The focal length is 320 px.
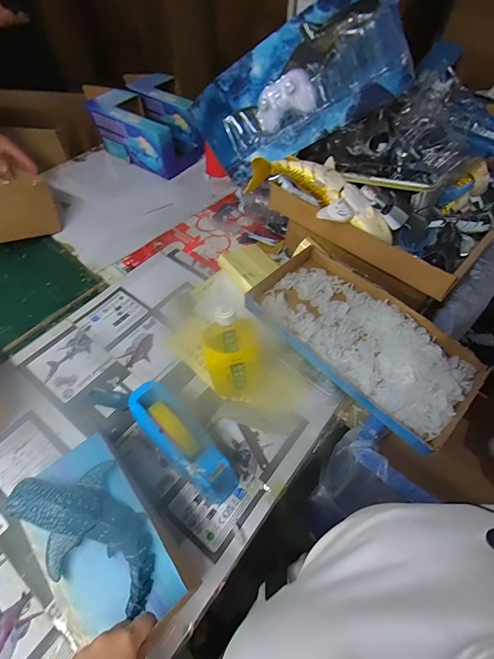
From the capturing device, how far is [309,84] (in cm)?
59.0

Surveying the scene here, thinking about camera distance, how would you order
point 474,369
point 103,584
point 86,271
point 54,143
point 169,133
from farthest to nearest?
1. point 54,143
2. point 169,133
3. point 86,271
4. point 474,369
5. point 103,584

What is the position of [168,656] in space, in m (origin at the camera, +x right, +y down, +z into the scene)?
(-0.100, 0.419, 0.404)

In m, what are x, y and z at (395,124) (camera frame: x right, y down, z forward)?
(0.265, -0.365, 0.580)

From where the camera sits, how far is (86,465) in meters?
0.52

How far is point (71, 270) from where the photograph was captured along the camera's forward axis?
823 millimetres

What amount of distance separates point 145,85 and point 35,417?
1.20 meters

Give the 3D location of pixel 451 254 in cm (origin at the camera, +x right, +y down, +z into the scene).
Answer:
(31.7, -11.5, 49.7)

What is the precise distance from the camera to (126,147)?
42.14 inches

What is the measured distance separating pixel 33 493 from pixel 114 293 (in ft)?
1.48

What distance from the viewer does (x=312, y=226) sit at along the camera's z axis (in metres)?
0.62

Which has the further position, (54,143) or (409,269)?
(54,143)

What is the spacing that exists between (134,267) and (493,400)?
0.91 m

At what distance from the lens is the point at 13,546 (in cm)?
47.4

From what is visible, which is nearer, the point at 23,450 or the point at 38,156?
the point at 23,450

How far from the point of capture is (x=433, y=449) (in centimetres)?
43.2

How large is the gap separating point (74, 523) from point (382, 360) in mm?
492

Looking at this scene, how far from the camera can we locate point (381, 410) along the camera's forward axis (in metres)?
0.46

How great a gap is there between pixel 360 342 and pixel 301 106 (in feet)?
1.47

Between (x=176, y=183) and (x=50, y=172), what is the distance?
419 millimetres

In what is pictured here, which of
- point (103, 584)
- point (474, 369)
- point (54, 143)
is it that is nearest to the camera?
point (103, 584)

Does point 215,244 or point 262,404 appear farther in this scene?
point 215,244

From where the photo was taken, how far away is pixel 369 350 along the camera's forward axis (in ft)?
1.72
